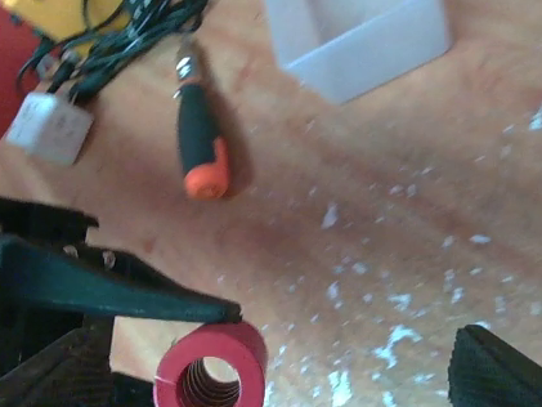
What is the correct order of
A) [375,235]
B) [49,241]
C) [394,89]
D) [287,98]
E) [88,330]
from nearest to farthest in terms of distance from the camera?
1. [88,330]
2. [49,241]
3. [375,235]
4. [394,89]
5. [287,98]

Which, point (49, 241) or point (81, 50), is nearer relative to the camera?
point (49, 241)

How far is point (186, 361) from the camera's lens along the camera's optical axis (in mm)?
137

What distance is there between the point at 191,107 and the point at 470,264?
0.256m

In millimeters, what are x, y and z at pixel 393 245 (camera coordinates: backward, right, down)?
(-320, 78, 26)

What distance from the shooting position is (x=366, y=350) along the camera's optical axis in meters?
0.308

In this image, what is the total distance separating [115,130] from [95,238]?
0.118m

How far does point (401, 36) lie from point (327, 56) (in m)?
0.048

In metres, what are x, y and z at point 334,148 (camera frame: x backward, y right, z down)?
(-0.368, 0.047, -0.041)

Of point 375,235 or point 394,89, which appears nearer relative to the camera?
point 375,235

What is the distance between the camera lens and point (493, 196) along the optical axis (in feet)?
0.968

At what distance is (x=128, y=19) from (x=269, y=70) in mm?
224

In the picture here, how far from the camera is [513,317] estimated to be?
0.270 metres

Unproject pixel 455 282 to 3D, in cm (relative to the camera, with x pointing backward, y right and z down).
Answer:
(-29.2, 10.7, 4.6)

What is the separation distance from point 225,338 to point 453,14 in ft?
1.007

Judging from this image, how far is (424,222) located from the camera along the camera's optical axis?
1.028ft

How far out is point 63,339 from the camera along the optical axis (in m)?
0.085

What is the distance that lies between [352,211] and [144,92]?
0.928 feet

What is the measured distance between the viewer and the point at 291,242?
36.2cm

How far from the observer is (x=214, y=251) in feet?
1.304

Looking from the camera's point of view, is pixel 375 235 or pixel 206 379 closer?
pixel 206 379

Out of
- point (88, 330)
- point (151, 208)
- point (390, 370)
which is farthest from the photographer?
point (151, 208)

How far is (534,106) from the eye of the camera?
29.8 centimetres
